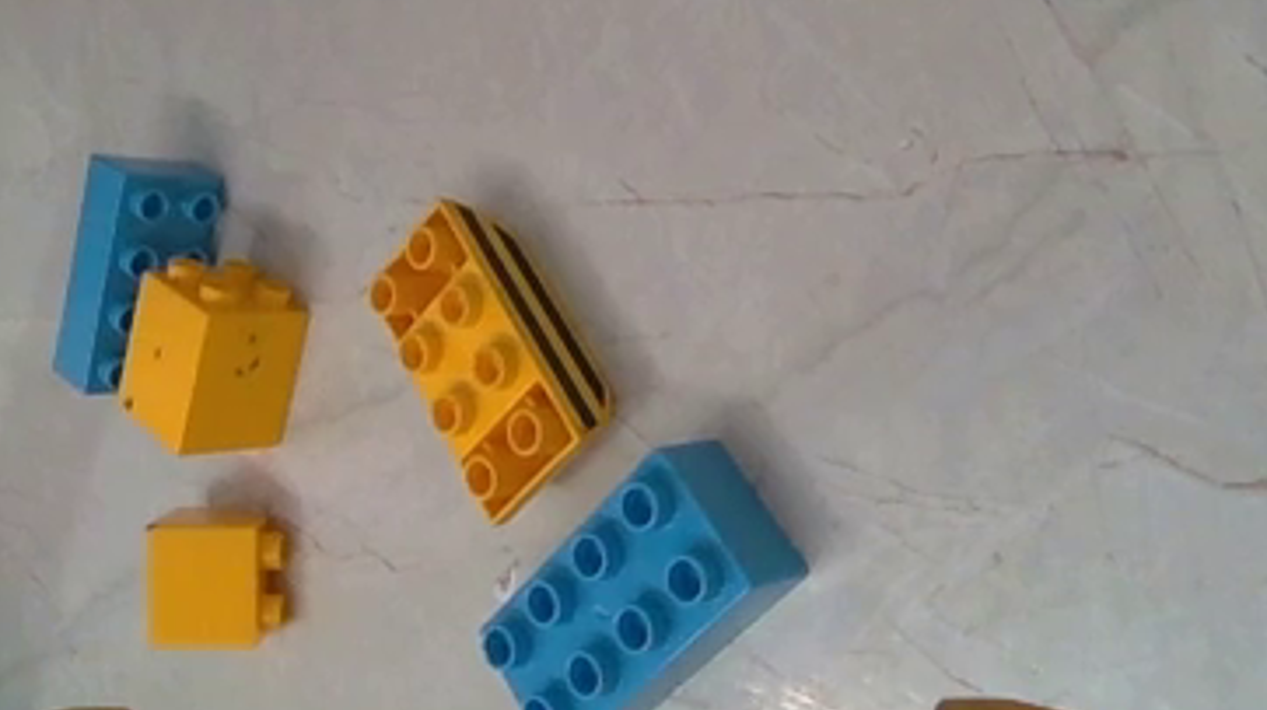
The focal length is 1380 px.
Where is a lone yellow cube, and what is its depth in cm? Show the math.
Location: (215, 575)
Edges: (148, 580), (288, 580)
Apparent span = 288 − 148 = 140 px
True span ≈ 3.6 cm
Distance from the camera = focal length × true span ÷ apparent span = 1380 × 3.6 ÷ 140 = 35.5 cm
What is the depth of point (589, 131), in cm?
29.2
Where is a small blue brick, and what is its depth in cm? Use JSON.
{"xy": [141, 271], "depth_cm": 37.1}
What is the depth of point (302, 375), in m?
0.359
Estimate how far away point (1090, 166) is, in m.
0.218
